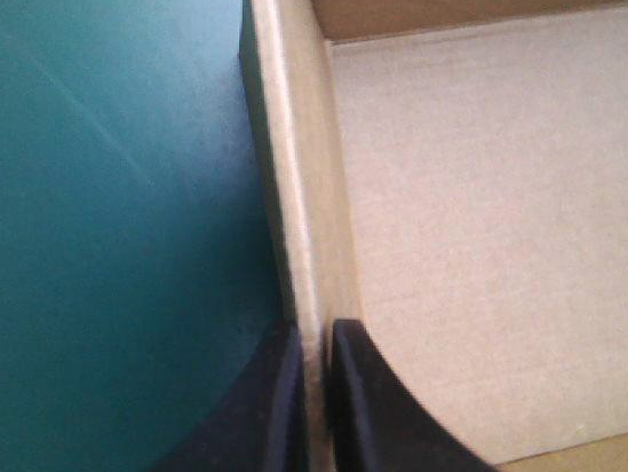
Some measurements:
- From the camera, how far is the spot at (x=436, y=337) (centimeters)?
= 22.6
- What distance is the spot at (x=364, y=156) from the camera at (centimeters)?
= 21.1
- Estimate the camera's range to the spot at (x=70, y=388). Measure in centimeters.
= 21.4
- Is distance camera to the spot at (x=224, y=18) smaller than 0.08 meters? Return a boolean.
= False
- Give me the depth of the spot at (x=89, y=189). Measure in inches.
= 8.2
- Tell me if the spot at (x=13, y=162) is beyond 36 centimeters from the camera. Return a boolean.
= False
